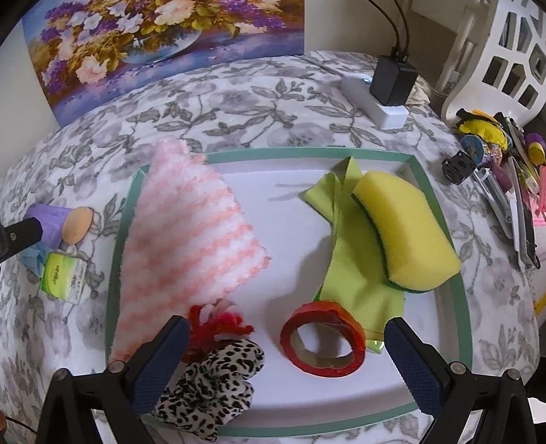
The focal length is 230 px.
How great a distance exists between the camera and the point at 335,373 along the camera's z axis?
128 mm

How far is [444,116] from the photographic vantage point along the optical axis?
30.6cm

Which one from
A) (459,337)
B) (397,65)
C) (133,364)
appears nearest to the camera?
(133,364)

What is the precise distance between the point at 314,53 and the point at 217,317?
0.52 meters

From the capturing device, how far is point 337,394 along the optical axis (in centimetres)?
13.5

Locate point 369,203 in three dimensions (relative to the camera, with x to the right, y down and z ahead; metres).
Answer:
(0.073, -0.015, 0.168)

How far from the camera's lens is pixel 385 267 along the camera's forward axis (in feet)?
0.49

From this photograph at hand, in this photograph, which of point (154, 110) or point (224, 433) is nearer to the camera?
point (224, 433)

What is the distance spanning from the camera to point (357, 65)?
1.263 ft

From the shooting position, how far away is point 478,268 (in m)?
0.18

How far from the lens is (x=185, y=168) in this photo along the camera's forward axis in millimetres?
172

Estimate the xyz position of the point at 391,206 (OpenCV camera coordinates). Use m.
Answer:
(0.085, -0.013, 0.154)

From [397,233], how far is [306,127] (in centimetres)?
18.6

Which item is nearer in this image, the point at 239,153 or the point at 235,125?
the point at 239,153

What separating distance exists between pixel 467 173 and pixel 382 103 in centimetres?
14.5

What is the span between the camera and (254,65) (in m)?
0.38

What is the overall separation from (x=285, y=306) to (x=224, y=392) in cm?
8.2

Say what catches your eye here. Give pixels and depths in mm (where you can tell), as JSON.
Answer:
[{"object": "leopard scrunchie", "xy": [212, 384]}, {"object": "black adapter", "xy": [385, 91], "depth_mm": 245}, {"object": "pink striped cloth", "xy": [182, 228], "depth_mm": 163}, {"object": "green cloth", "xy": [351, 285], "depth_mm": 150}, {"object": "white basket", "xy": [509, 57]}, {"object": "green-rimmed white tray", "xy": [450, 297], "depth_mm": 154}]
